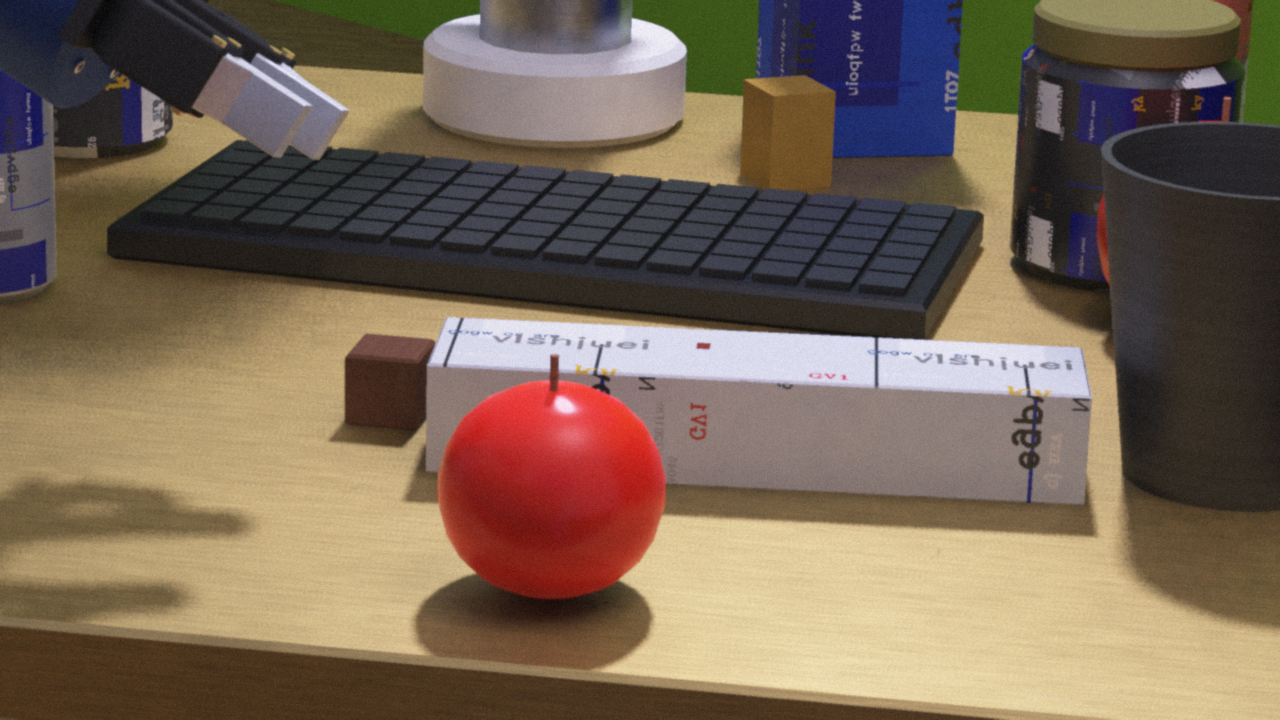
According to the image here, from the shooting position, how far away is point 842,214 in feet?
4.173

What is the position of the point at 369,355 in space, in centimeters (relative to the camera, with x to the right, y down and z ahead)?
(-8.5, -0.1, 107.5)

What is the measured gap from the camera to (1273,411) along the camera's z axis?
3.342 ft

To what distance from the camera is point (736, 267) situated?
3.945 ft

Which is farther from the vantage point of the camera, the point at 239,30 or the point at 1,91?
the point at 1,91

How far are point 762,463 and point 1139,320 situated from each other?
0.397 ft

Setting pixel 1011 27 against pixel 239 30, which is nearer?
pixel 239 30

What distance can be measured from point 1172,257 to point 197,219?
1.299 ft

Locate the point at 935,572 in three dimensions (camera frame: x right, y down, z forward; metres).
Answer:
(0.084, 0.061, 0.979)

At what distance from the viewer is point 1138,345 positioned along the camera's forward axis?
3.379 feet

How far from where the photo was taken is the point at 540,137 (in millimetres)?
1413

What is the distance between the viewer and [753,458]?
3.396ft

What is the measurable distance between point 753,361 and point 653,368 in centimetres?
3.2

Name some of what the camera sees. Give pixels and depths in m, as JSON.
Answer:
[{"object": "jar", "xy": [1102, 96], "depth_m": 1.218}, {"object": "keyboard", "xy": [562, 238], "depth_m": 1.231}]

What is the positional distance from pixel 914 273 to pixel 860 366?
16.7 centimetres

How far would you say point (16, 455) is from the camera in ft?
3.437

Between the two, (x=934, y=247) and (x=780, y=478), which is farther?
(x=934, y=247)

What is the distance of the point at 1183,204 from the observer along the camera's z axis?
3.276 feet
